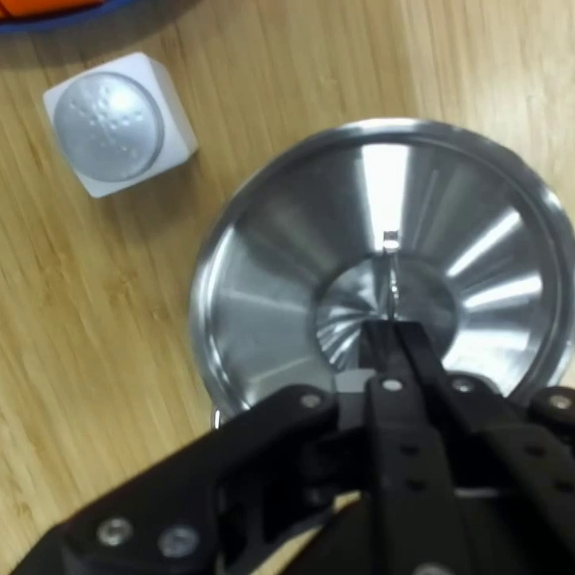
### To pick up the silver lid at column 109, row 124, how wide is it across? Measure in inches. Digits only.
1.2

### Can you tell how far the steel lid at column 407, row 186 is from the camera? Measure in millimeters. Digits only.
168

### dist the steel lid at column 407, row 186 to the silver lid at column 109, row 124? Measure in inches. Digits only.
3.4

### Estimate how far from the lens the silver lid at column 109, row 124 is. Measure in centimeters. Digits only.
16.7

